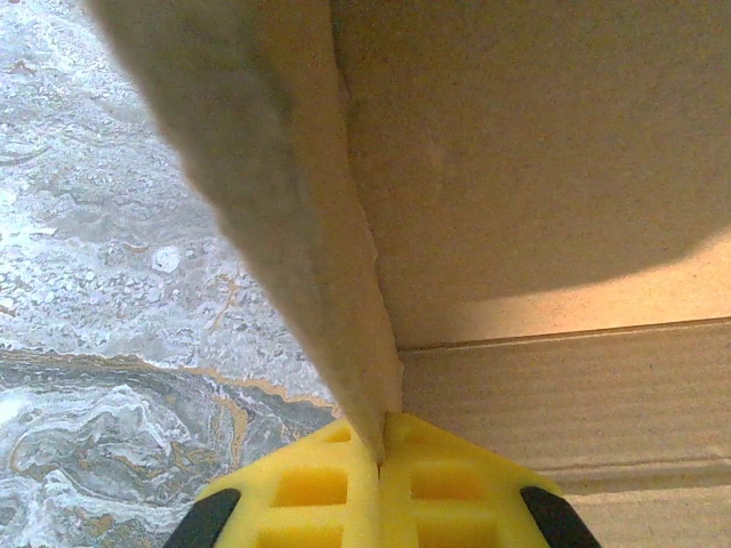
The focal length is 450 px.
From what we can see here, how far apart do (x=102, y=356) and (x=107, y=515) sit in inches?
1.92

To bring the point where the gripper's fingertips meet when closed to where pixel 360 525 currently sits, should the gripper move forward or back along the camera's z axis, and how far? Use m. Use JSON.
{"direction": "back", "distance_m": 0.038}

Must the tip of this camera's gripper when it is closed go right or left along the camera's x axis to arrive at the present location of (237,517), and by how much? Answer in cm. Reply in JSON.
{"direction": "left", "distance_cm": 1.9}

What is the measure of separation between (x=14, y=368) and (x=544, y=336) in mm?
174

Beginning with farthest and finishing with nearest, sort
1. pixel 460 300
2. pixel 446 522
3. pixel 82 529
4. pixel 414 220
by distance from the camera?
pixel 82 529 > pixel 460 300 > pixel 414 220 > pixel 446 522

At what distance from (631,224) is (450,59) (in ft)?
0.171

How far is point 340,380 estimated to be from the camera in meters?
0.062

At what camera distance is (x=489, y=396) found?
0.410ft

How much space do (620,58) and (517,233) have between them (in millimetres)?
36

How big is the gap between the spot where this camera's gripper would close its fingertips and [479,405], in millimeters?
43

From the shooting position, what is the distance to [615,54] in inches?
2.39

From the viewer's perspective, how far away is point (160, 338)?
14.8 centimetres

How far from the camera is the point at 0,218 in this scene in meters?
0.173

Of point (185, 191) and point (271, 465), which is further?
point (185, 191)

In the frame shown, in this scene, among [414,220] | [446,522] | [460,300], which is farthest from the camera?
[460,300]

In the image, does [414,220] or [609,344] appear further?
[609,344]

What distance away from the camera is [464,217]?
0.086 m

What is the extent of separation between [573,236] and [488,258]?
0.057 feet

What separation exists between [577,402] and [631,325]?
26 millimetres

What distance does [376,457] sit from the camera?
0.071 metres

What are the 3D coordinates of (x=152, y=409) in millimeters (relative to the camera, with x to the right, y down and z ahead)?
(-69, 43, 141)

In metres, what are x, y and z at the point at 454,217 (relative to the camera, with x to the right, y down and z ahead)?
(0.016, -0.011, 0.086)

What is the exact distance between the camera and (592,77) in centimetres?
6.3

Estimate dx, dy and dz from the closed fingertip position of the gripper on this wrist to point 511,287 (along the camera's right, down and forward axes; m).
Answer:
(0.032, -0.032, 0.012)

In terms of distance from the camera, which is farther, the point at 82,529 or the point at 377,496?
the point at 82,529

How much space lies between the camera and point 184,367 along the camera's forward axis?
14.4 centimetres

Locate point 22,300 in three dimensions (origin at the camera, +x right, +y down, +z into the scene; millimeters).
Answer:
(-126, 9, 160)
